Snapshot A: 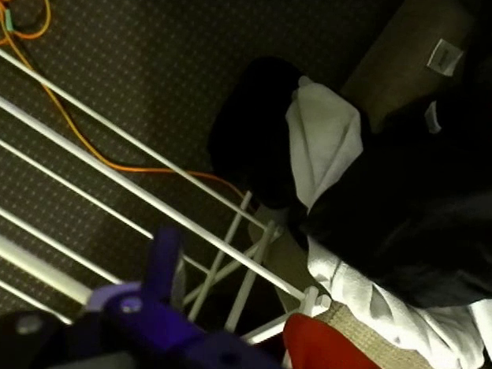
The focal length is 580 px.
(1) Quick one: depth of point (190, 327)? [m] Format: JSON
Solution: {"answer_m": 0.11}
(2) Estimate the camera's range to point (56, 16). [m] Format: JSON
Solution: {"answer_m": 1.25}
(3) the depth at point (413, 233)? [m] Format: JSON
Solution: {"answer_m": 0.69}
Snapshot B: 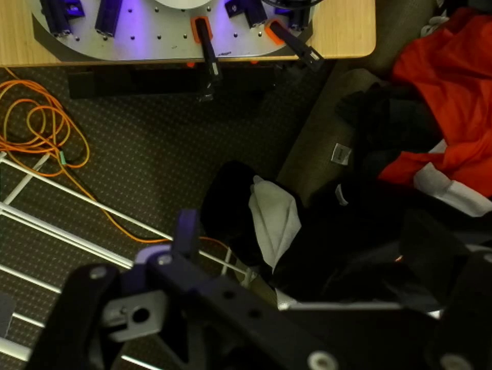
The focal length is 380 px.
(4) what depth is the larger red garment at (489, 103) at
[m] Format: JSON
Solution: {"answer_m": 0.74}
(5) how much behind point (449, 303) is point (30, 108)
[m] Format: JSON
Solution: {"answer_m": 1.12}
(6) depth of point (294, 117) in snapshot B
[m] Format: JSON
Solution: {"answer_m": 1.38}
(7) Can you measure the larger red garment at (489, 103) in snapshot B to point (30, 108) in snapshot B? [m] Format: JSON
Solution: {"answer_m": 1.27}
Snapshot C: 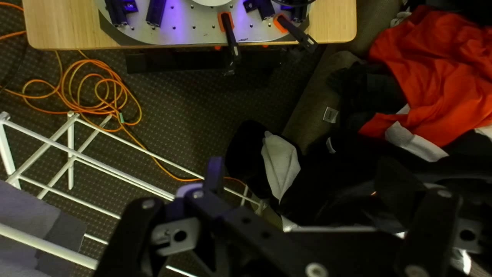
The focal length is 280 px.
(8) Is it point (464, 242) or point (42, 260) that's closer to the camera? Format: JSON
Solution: {"answer": "point (464, 242)"}
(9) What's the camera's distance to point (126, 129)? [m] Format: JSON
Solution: {"answer_m": 1.27}
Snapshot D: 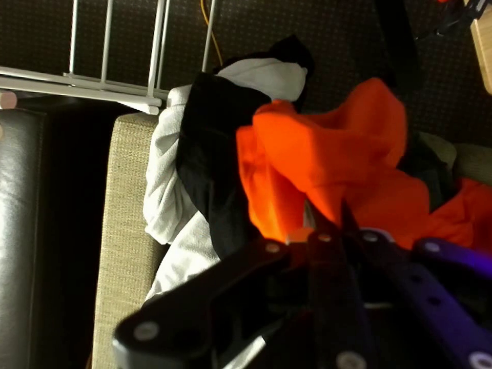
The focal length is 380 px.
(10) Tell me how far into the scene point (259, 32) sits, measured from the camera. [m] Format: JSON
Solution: {"answer_m": 1.23}
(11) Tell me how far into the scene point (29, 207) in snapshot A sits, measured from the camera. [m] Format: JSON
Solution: {"answer_m": 1.32}
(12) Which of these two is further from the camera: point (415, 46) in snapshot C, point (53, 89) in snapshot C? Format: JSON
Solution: {"answer": "point (53, 89) in snapshot C"}
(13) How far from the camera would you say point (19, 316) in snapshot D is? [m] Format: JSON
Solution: {"answer_m": 0.78}
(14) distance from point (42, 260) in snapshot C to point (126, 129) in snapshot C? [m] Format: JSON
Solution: {"answer_m": 0.91}
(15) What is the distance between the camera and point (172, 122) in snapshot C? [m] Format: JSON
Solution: {"answer_m": 1.30}
